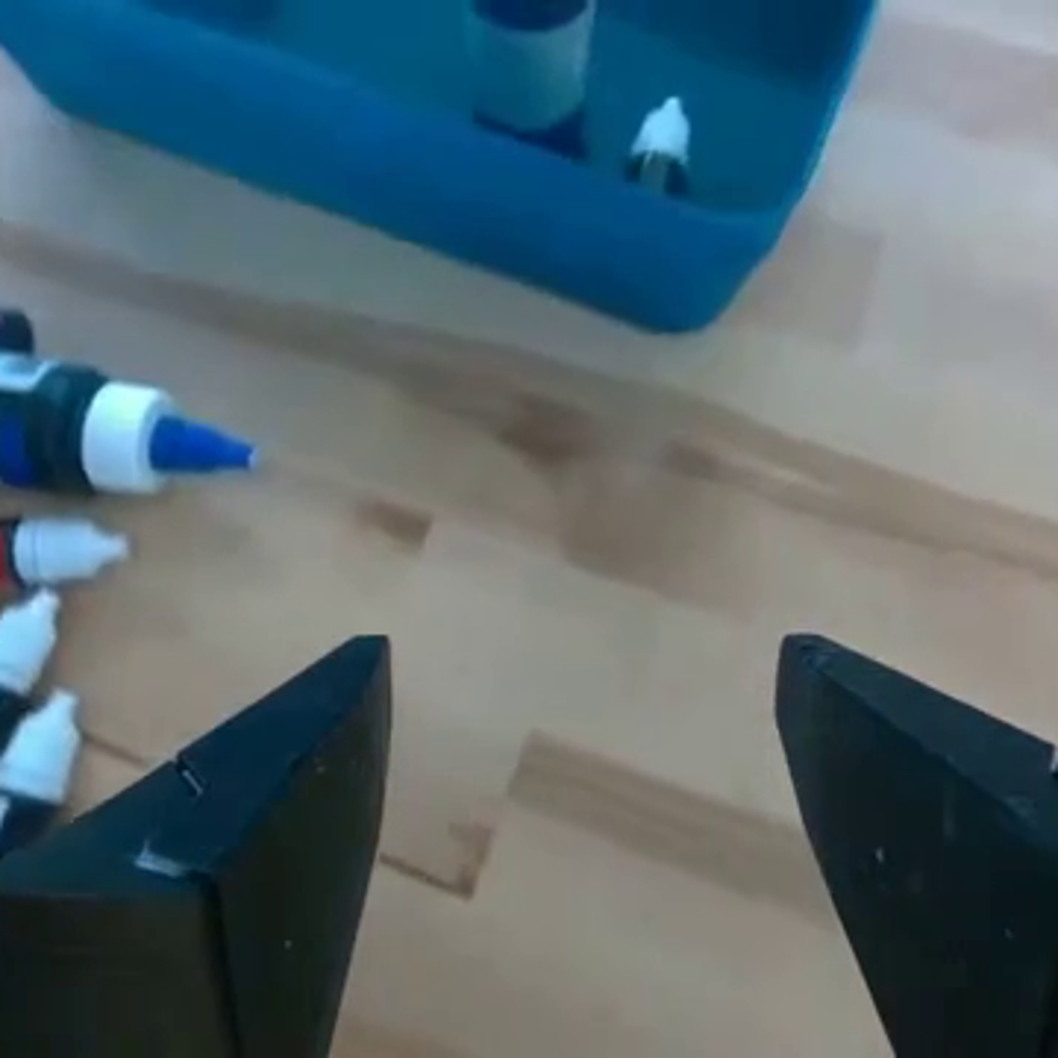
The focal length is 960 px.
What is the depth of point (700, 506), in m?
0.26
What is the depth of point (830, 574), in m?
0.26
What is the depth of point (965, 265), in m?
0.29
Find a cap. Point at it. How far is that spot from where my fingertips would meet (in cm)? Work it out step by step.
Where the fingertips would meet: at (613, 690), depth ≈ 10.9 cm
Cap: at (33, 768), depth ≈ 22.6 cm
Forward = object depth − fingertip depth = 22.6 − 10.9 = 11.7 cm
Right of the fingertips ≈ -12.6 cm
Down from the fingertips ≈ 3.9 cm
Straight-line distance = √(forward² + right² + down²) = √(11.7² + (-12.6)² + 3.9²) = 17.6 cm
